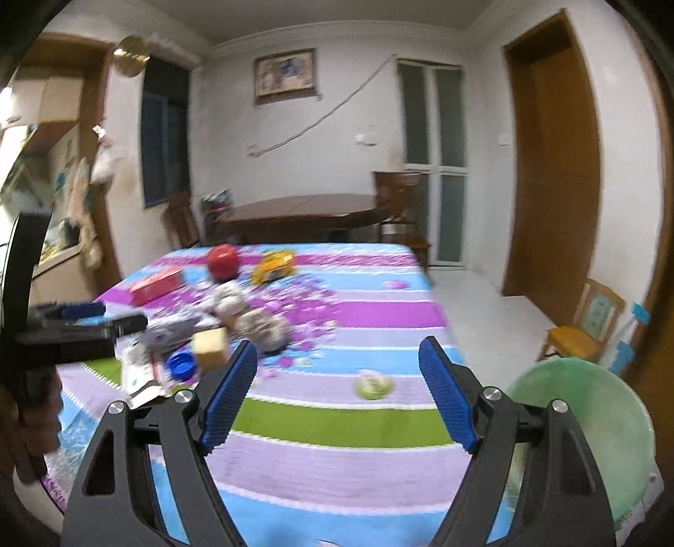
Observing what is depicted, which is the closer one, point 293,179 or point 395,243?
point 395,243

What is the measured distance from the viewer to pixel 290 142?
2047 mm

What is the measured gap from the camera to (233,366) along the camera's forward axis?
92 mm

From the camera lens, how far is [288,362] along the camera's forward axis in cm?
27.5

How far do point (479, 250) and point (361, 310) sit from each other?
90.72 inches

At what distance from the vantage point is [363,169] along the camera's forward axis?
2.10 metres

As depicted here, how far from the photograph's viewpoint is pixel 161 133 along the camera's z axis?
150.2 cm

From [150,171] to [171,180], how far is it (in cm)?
31.0

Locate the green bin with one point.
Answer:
(590,425)

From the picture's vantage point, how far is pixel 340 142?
202.0cm

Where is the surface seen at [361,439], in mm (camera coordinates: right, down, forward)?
(17, 132, 183)

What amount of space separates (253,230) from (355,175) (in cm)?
124.6

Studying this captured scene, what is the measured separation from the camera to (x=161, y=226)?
160.8 centimetres

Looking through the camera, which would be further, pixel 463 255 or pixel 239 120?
pixel 463 255

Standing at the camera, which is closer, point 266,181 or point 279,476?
point 279,476

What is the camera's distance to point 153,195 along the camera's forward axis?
1534mm

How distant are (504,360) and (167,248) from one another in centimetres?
239.8

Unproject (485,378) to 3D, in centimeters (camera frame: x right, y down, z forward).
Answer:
(70.1, 48.0, 104.2)
